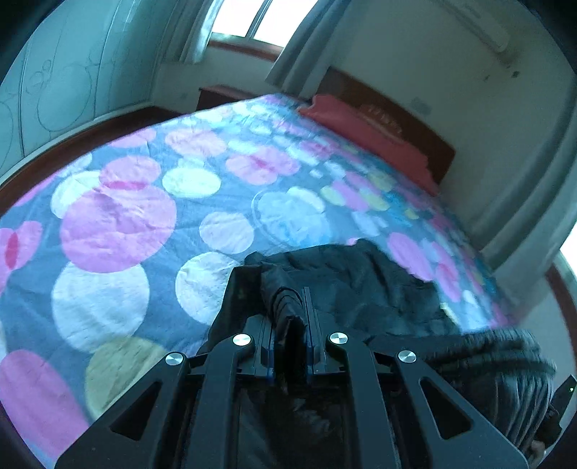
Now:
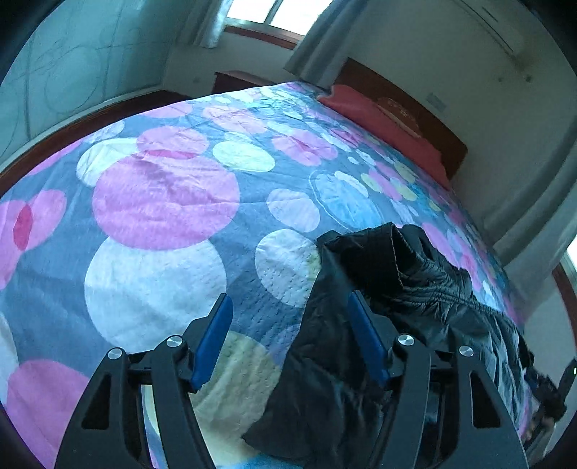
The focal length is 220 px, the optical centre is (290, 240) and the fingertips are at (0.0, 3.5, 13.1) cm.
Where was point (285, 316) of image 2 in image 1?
[195, 332]
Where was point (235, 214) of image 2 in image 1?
[167, 240]
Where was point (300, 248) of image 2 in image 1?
[223, 270]
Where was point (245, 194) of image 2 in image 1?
[181, 220]
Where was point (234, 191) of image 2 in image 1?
[171, 218]
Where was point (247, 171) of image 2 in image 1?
[189, 197]
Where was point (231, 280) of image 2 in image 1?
[153, 298]
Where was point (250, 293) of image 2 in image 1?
[168, 310]
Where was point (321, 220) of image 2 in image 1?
[255, 241]
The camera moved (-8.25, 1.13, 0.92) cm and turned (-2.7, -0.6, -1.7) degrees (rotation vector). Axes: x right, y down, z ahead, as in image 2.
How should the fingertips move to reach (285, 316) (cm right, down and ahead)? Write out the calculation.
Same point in image 1: (195, 332)
Lens distortion: too large to triangulate
Depth ~ 16.9 cm
Right of the camera ~ -0.4 cm
Down from the camera ~ 6.1 cm
From the fingertips = (right, down, depth) - fingertips = (-0.4, 6.1, 16.9) - (0.0, 3.5, 13.1) = (-0.4, 2.6, 3.8) cm
If I closed now, would that point be between the fingertips? no
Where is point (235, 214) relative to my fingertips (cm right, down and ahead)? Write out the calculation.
Same point in image 1: (167, 240)
Lens distortion: too large to triangulate
Depth ~ 21.5 cm
Right of the camera = (x - centre x) * depth / focal length = (235 - 290) * 21.5 / 220 = -5.4 cm
Down from the camera = (y - centre y) * depth / focal length = (214 - 240) * 21.5 / 220 = -2.5 cm
From the fingertips = (right, down, depth) - fingertips = (-5.4, -2.5, 21.5) - (0.0, 3.5, 13.1) = (-5.4, -6.0, 8.4) cm
If I closed now, would that point be between the fingertips? no
